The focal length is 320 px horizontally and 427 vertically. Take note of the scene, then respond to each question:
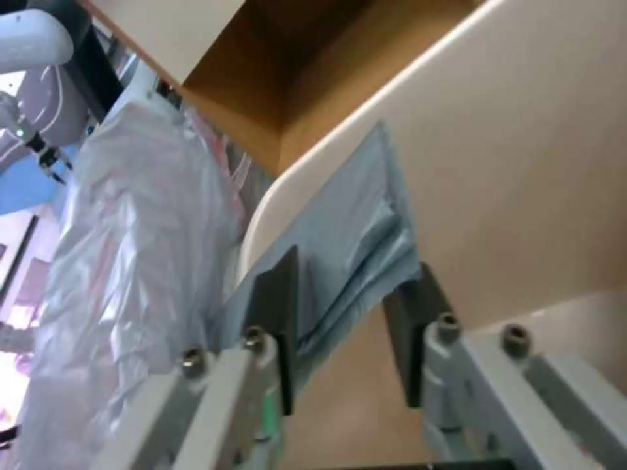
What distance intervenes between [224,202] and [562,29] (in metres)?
0.64

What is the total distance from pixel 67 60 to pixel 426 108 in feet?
4.62

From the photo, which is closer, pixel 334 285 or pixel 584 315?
pixel 334 285

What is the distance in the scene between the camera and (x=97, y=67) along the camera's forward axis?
1263 millimetres

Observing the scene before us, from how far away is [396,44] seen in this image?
513 mm

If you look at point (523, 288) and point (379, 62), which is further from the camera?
point (379, 62)

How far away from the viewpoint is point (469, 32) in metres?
0.18

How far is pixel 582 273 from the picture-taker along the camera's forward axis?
28.7 centimetres

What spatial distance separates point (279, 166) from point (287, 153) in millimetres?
25

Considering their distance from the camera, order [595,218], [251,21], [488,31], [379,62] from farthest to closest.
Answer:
[251,21] > [379,62] > [595,218] > [488,31]

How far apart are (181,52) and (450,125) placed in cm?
38.4

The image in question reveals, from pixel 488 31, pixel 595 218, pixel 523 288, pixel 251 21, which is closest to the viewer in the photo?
pixel 488 31

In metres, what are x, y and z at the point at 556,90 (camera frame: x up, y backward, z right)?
(0.067, -0.194, 0.151)

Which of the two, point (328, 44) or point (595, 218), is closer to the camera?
point (595, 218)

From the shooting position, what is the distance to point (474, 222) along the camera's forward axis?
0.27m

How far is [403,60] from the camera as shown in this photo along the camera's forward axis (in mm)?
488

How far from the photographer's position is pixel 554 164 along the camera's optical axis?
22.6 centimetres

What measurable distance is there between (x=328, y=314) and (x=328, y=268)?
0.045 feet

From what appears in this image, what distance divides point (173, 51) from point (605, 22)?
460mm

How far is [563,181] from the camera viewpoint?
0.23 metres

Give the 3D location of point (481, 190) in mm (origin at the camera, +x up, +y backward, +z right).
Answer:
(26, -246, 131)

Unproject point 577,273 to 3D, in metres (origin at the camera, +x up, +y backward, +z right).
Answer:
(-0.027, -0.288, 0.243)

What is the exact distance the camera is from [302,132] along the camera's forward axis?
0.61 metres
